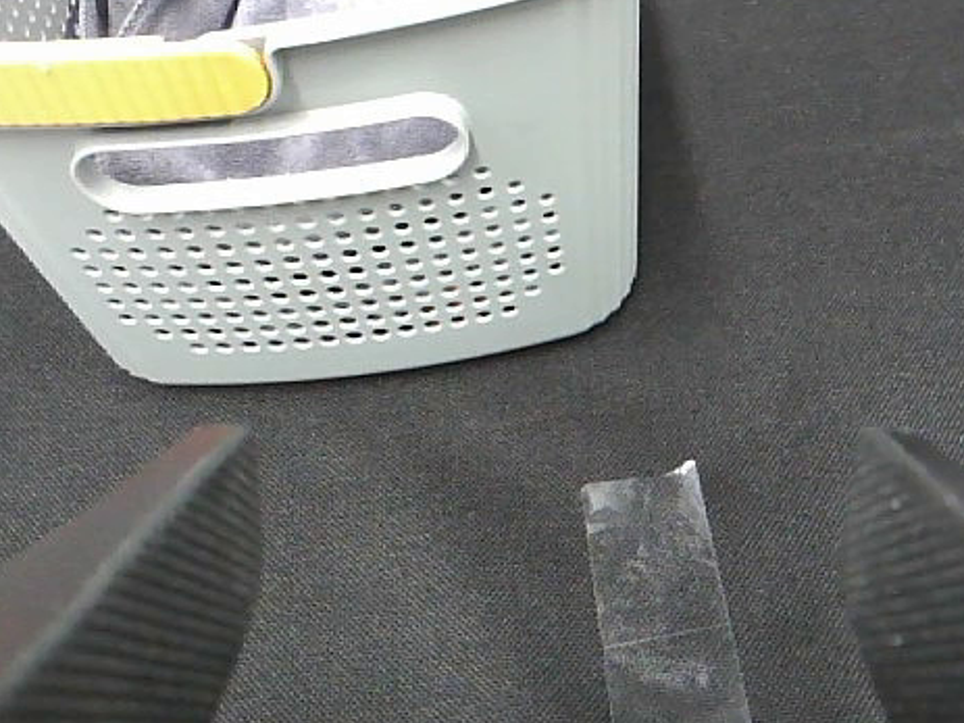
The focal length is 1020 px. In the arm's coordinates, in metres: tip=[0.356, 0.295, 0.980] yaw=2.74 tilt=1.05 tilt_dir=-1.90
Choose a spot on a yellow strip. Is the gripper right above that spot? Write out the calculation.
Yellow strip: at (84, 88)
Going straight down, the gripper lands: below the picture
Error right in the picture: about -0.137 m
Error up in the picture: about 0.159 m
Picture right, in the arm's axes = (cos(yaw), sin(yaw)) = (cos(2.74), sin(2.74)) = (-0.920, 0.391)
Picture up, in the arm's axes = (-sin(yaw), cos(yaw)) = (-0.391, -0.920)
Move = error right * picture right + error up * picture up = -0.137 * (-0.920, 0.391) + 0.159 * (-0.391, -0.920) = (0.064, -0.200) m
Target = tip + move = (0.356, 0.295) + (0.064, -0.200) = (0.420, 0.095) m
Length of the move = sqrt(0.064^2 + (-0.200)^2) = 0.210 m
Lined up (within 0.02 m)? 0.210 >= 0.02, so no
